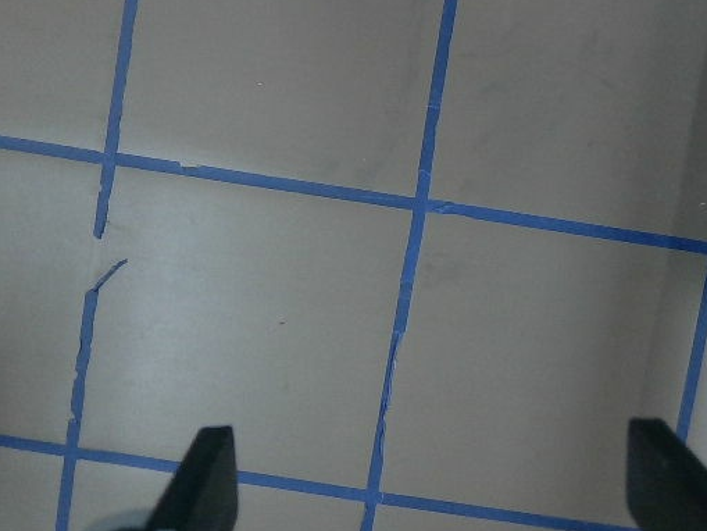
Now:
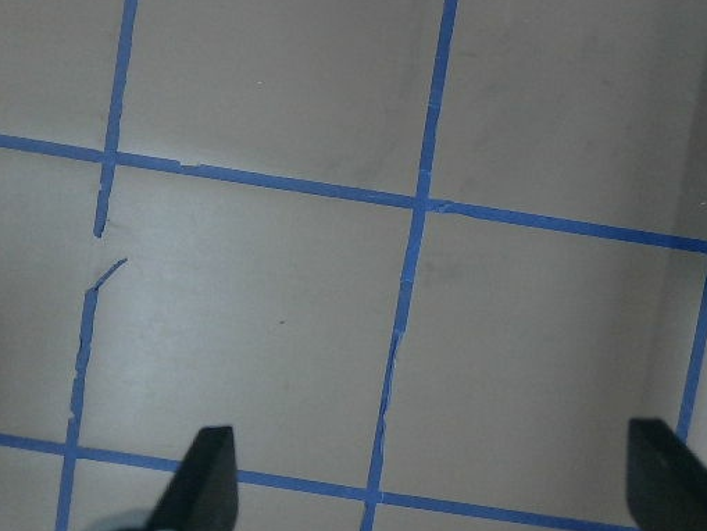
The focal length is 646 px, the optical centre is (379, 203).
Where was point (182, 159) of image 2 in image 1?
[182, 160]
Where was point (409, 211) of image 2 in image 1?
[408, 212]
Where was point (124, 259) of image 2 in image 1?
[124, 260]
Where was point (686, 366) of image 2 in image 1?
[686, 366]
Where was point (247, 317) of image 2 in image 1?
[247, 318]
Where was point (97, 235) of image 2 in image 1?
[98, 236]
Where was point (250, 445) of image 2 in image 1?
[250, 446]
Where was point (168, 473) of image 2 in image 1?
[168, 474]
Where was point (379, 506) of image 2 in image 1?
[380, 507]
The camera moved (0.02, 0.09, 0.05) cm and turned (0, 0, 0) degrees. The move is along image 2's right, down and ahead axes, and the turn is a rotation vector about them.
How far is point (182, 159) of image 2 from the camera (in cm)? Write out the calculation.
Same point in image 1: (182, 160)
Lens distortion: small
Corrected for the turn = (182, 160) rotated by (0, 0, 0) degrees = (182, 160)
Parallax in y = 160 - 159 = 1 px, too small to triangulate
Estimated depth ≈ 50.6 cm
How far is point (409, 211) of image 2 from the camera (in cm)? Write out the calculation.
Same point in image 1: (408, 212)
Lens distortion: small
Corrected for the turn = (408, 212) rotated by (0, 0, 0) degrees = (408, 212)
Parallax in x = 408 - 409 = -1 px, too small to triangulate
Estimated depth ≈ 50.9 cm
